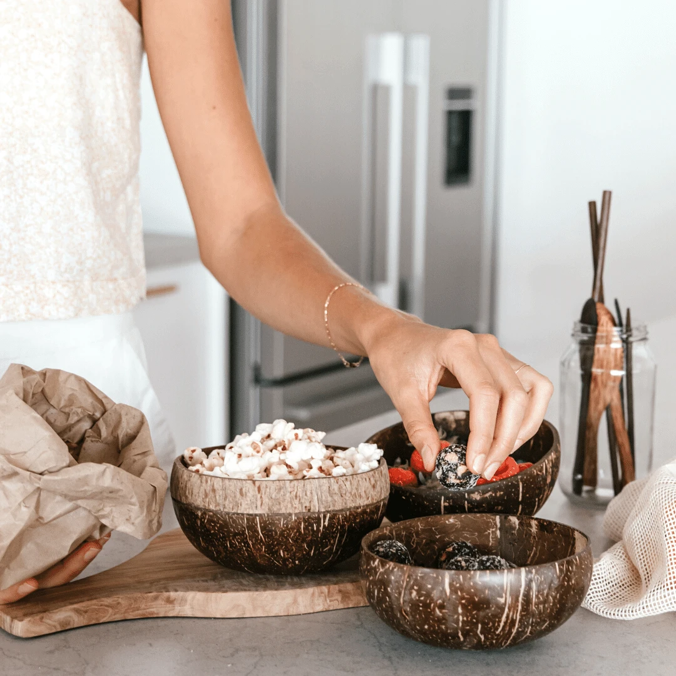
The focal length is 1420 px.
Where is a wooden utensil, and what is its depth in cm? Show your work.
Location: (589, 355)
Edges: (578, 492), (605, 190)
Size in the image = √((605 − 578)² + (492 − 190)²) = 303 px
Physical size ≈ 22.6 cm
Depth = focal length × physical size ÷ size in the image = 1420 × 22.6 ÷ 303 = 105.9 cm
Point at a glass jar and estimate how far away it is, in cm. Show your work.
Location: (606, 412)
Edges: (596, 507), (614, 328)
Size in the image = √((614 − 596)² + (507 − 328)²) = 180 px
Physical size ≈ 13.3 cm
Depth = focal length × physical size ÷ size in the image = 1420 × 13.3 ÷ 180 = 104.9 cm
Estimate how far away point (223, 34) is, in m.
1.119
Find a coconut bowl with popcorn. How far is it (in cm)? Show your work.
Location: (280, 499)
Edges: (174, 501), (387, 497)
Size in the image = √((387 − 174)² + (501 − 497)²) = 213 px
Physical size ≈ 12.6 cm
Depth = focal length × physical size ÷ size in the image = 1420 × 12.6 ÷ 213 = 84.0 cm
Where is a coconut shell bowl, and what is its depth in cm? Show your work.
Location: (479, 591)
Edges: (365, 584), (591, 574)
Size in the image = √((591 − 365)² + (584 − 574)²) = 226 px
Physical size ≈ 12.3 cm
Depth = focal length × physical size ÷ size in the image = 1420 × 12.3 ÷ 226 = 77.3 cm
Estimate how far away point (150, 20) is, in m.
1.118
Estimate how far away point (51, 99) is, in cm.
106.2
